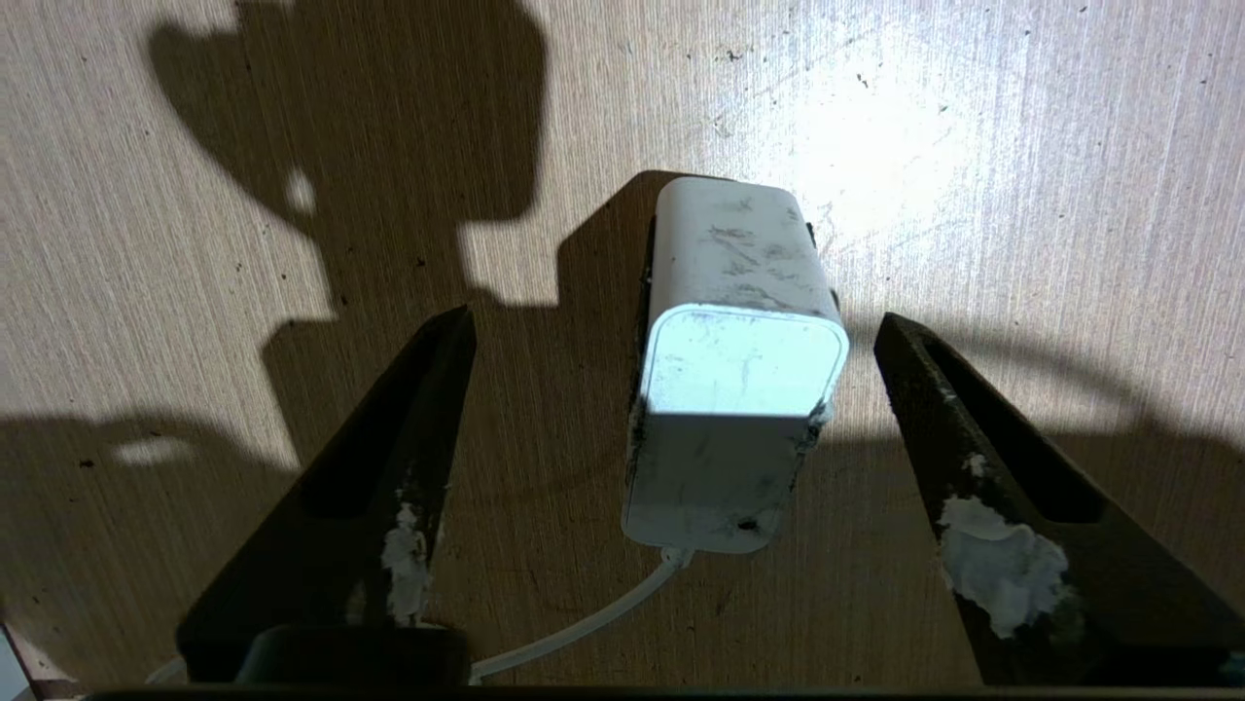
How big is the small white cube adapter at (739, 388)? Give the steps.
Actual span ≈ 7.1 cm
Endpoints: (720, 551), (763, 186)
Span in pixels = √((763 − 720)² + (551 − 186)²) = 368 px
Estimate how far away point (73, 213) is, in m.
0.140
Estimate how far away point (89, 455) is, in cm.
16.4
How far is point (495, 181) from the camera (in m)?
0.136
